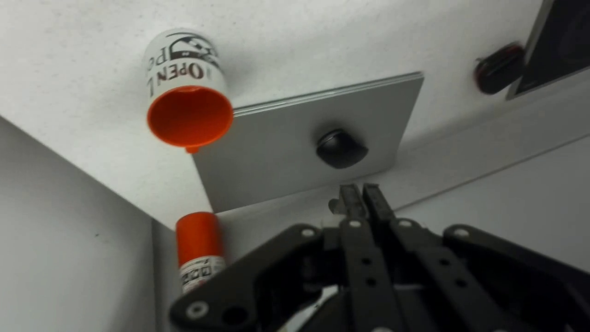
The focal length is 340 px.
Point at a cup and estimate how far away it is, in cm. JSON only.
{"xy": [189, 111], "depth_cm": 36.2}
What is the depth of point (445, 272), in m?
0.09
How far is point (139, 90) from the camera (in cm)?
40.9
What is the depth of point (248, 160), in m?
0.55
